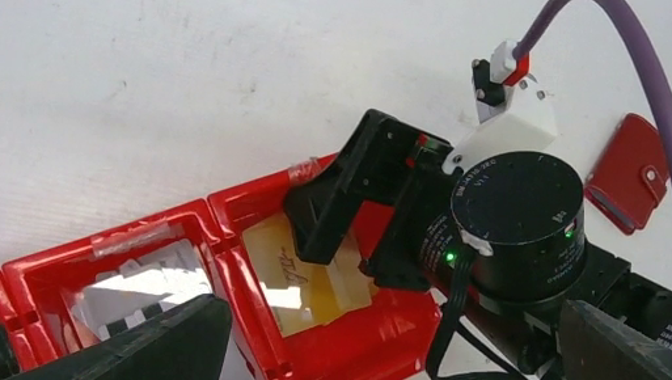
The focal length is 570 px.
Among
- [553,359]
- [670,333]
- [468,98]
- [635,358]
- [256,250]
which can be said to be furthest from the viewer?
[468,98]

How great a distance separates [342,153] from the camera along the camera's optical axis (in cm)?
34.3

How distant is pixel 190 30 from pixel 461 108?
0.245 m

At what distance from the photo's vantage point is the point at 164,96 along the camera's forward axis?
0.476m

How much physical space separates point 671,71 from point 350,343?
1.559ft

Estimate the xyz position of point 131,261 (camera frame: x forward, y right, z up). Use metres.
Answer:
(0.433, -0.147, -0.053)

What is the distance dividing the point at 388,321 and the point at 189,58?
269mm

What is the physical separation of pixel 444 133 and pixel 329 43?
0.425 ft

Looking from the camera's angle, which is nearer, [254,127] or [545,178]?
[545,178]

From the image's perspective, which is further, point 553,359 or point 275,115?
point 275,115

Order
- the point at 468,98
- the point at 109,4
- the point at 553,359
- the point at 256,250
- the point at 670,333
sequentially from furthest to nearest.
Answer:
the point at 468,98 → the point at 109,4 → the point at 256,250 → the point at 553,359 → the point at 670,333

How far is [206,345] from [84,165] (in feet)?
1.158

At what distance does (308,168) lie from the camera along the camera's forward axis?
40.1cm

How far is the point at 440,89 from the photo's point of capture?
0.535 metres

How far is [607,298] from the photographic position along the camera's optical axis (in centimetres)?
25.1

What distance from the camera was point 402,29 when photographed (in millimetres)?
540

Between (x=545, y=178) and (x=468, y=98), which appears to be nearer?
(x=545, y=178)

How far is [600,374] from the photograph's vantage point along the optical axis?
0.356 ft

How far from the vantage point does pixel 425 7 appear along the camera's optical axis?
1.808ft

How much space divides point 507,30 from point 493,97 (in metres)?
0.280

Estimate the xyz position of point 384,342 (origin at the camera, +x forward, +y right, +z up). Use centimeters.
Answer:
(46.5, 4.1, -12.8)

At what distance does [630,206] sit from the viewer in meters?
0.536

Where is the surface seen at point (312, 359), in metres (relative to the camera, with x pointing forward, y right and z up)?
(0.450, -0.018, -0.136)
